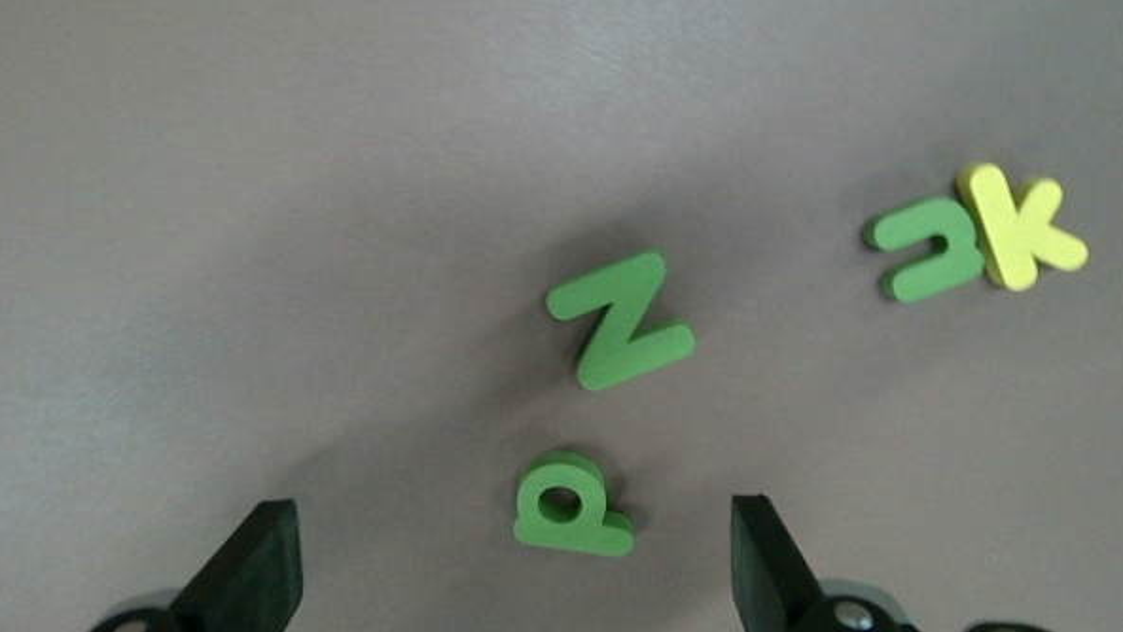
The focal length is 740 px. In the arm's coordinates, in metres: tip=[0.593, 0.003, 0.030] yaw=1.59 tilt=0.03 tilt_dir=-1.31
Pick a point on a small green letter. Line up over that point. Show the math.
Small green letter: pixel (584, 526)
Spot straight below the gripper: (527, 444)
Error right in the image ≈ 0.015 m
Error up in the image ≈ -0.021 m
Image right, in the arm's axes = (cos(yaw), sin(yaw)) = (cos(1.59), sin(1.59)) = (-0.019, 1.000)
Image up, in the arm's axes = (-sin(yaw), cos(yaw)) = (-1.000, -0.019)
Move = error right × image right + error up × image up = 0.015 × (-0.019, 1.000) + (-0.021) × (-1.000, -0.019) = (0.021, 0.015) m
Goal = tip + move = (0.593, 0.003) + (0.021, 0.015) = (0.614, 0.018) m
Distance to move = √(0.021² + 0.015²) = 0.026 m
Lined up to begin with (within 0.02 m)? 0.026 ≥ 0.02, so no
